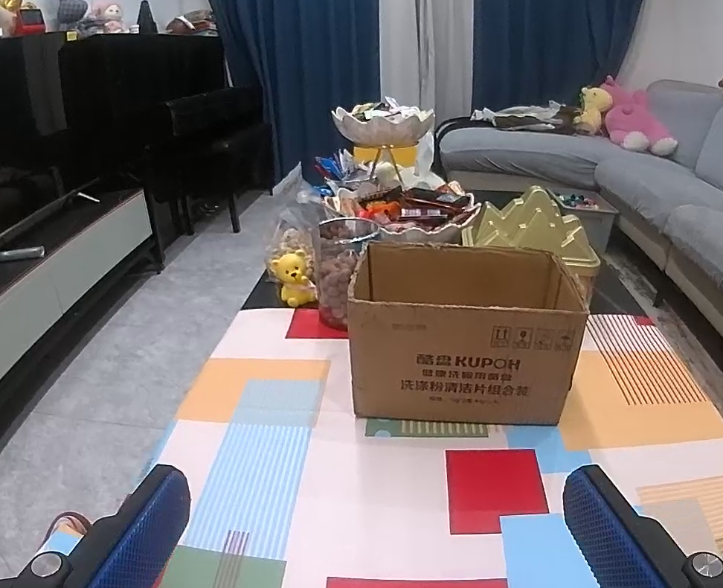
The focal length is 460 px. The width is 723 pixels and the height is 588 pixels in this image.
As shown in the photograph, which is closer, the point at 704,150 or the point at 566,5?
the point at 704,150

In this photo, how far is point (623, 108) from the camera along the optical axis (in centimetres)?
218.2

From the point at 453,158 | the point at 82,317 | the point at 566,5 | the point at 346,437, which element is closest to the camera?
the point at 346,437

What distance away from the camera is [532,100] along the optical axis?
260.6 centimetres

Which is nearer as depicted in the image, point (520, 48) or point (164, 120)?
point (164, 120)

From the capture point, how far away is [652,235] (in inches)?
56.97

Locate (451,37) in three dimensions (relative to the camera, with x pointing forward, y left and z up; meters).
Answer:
(2.495, -0.536, 1.608)

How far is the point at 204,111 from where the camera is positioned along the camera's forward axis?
1927mm

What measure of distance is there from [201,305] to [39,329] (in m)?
0.617

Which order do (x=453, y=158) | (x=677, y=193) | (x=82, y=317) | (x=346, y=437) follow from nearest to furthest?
(x=346, y=437), (x=677, y=193), (x=82, y=317), (x=453, y=158)

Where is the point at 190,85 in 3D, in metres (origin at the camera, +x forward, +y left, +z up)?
(2.315, 0.983, 1.217)

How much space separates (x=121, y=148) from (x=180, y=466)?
171.3 cm

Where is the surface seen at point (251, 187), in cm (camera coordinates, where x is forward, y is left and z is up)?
(280.4, 69.5, 68.5)

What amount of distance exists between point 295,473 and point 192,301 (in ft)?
4.478

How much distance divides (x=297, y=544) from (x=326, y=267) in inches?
14.79

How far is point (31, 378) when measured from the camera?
46.56 inches

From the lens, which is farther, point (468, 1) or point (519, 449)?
point (468, 1)

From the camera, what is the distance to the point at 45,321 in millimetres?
1166

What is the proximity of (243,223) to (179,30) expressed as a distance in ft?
4.280

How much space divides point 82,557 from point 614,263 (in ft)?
6.808

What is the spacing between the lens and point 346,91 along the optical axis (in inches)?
104.47

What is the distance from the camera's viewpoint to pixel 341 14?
243.6cm

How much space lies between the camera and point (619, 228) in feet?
5.770
